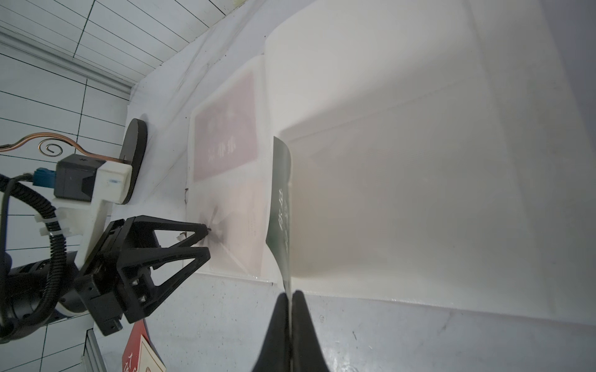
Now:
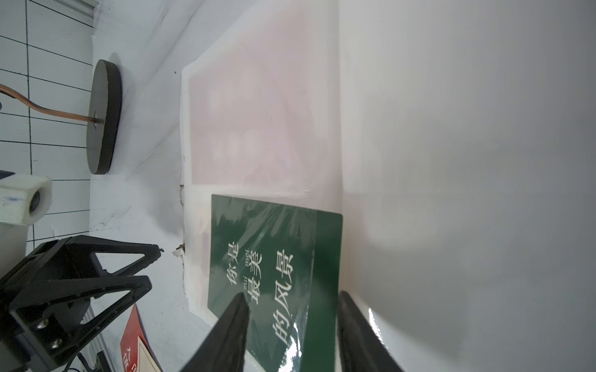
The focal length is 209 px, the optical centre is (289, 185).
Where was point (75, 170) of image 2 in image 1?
hidden
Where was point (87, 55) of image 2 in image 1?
[122, 120]
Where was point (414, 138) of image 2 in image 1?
[300, 117]
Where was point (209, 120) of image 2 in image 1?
[206, 138]
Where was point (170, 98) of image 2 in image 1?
[182, 134]
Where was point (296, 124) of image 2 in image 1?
[252, 125]
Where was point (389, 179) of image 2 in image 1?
[293, 140]
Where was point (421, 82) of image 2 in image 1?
[300, 93]
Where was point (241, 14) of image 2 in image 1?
[226, 77]
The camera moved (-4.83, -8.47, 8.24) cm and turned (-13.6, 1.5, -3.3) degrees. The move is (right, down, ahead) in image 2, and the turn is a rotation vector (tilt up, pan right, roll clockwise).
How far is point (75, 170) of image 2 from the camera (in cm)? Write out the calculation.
Match in image 1: hidden, so can't triangulate
Depth ≈ 54.9 cm
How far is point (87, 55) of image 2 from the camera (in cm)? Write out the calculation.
Match in image 1: (122, 120)
Lens distortion: small, but non-square pixels can throw off triangulation
Depth ≈ 52.0 cm
